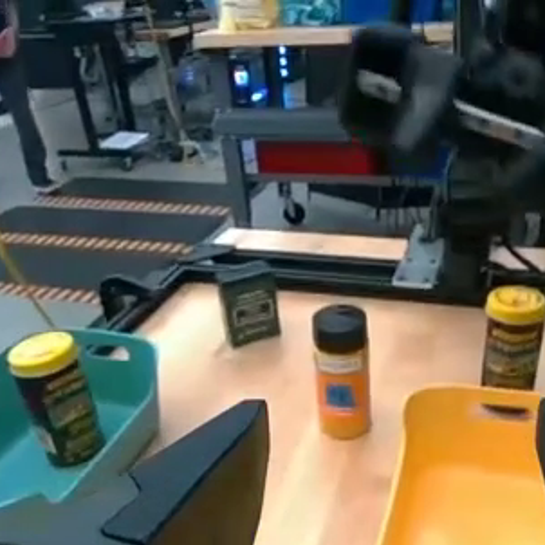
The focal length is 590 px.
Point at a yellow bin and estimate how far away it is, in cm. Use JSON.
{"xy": [455, 506], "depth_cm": 44.1}
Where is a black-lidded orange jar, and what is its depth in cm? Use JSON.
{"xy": [338, 369], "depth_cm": 48.2}
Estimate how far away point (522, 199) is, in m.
0.260
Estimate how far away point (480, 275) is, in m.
0.693
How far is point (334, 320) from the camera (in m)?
0.474
